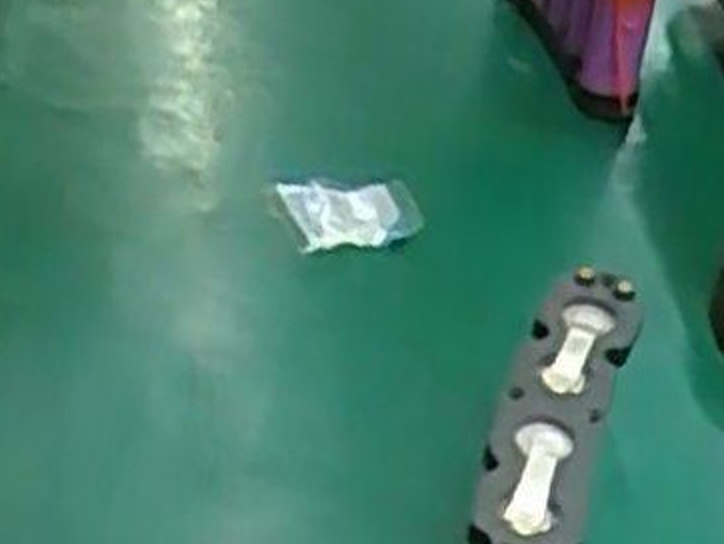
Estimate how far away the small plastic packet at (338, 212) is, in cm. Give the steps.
Endpoints: (282, 214), (418, 206)
Physical size ~ 4.6 cm
Size in the image = sqrt((418 - 282)**2 + (214 - 206)**2) = 136 px
Focal length ~ 1480 px
Depth = focal length * physical size / size in the image = 1480 * 4.6 / 136 = 50.1 cm
